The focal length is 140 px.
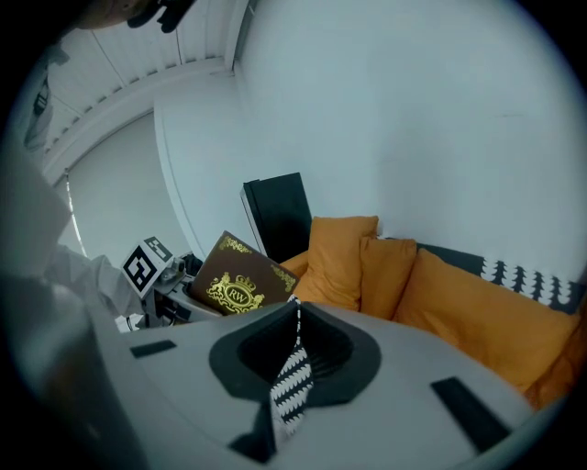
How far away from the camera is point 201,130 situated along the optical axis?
102.0 cm

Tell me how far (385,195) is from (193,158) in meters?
1.566

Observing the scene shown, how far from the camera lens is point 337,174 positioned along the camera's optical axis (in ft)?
2.040

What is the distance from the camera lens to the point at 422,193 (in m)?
0.331

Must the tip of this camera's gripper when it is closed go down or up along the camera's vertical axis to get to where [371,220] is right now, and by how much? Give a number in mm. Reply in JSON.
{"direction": "up", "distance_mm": 105}

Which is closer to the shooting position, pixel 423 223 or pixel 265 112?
pixel 423 223

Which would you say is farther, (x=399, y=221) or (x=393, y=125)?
(x=399, y=221)

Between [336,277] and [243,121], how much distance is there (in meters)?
1.648

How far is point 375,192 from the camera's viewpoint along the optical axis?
484mm

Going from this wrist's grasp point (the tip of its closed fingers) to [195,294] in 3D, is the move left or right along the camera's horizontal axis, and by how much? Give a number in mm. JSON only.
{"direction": "left", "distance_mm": 144}

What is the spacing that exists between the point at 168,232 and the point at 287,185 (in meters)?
1.430

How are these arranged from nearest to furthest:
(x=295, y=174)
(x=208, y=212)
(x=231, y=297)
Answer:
(x=231, y=297)
(x=295, y=174)
(x=208, y=212)

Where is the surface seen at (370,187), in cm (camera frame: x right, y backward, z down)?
(29.3, -49.8, -18.7)

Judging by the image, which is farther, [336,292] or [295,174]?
[295,174]

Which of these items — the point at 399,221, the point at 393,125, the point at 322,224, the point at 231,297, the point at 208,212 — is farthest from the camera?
the point at 208,212

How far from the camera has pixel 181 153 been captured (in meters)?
0.996

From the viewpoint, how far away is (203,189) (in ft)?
3.764

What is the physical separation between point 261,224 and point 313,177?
0.425 metres

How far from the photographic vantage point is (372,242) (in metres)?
0.438

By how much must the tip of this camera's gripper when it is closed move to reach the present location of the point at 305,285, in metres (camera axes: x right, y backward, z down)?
(0.053, -0.547, 0.193)

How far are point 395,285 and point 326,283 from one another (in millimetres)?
292

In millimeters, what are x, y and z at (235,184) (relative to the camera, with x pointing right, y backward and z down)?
(-602, -1255, -491)

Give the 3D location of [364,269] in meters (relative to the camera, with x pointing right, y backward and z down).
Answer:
(0.247, -0.465, 0.126)

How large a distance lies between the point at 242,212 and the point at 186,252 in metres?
0.823

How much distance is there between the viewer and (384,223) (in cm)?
49.6

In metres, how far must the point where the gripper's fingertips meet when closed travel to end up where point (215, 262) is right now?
0.143

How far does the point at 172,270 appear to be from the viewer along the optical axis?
18.8 cm
